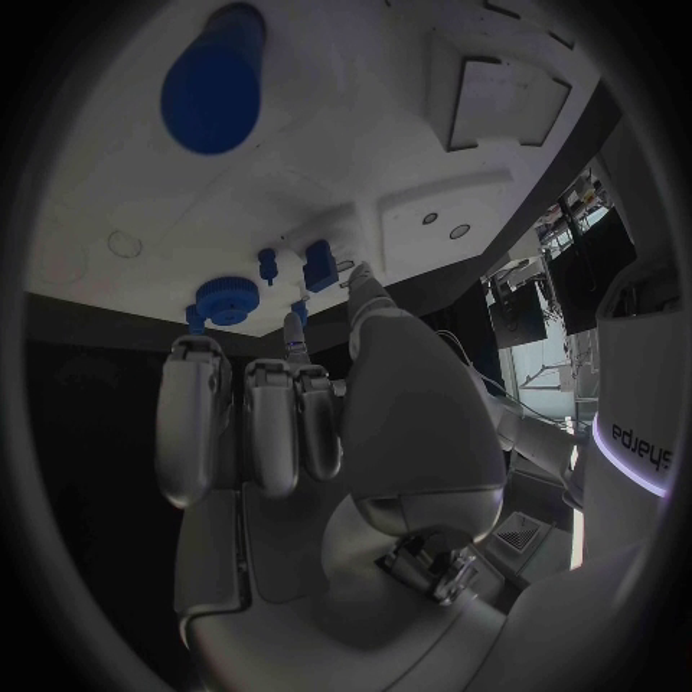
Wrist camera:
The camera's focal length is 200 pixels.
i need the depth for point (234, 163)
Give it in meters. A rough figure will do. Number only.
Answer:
0.06
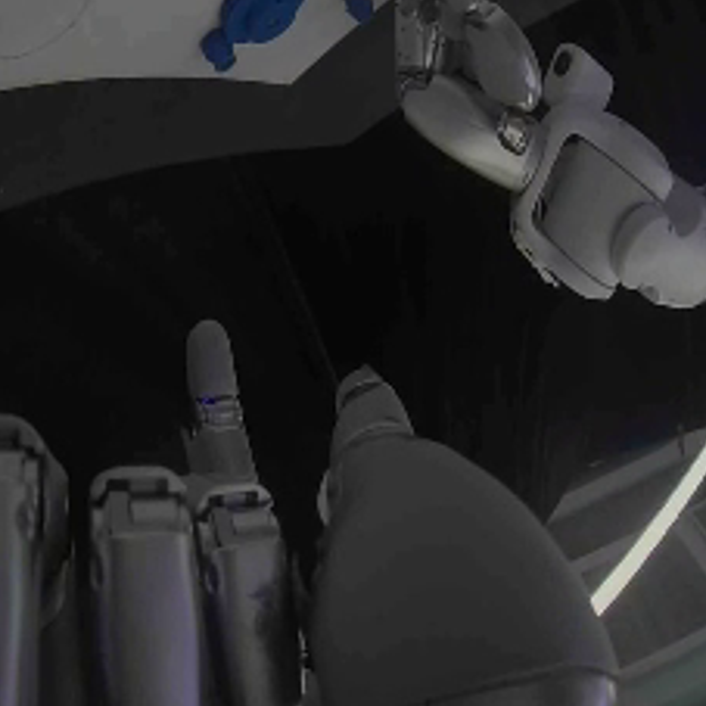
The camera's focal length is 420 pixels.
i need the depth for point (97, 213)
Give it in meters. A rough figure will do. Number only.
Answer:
0.63
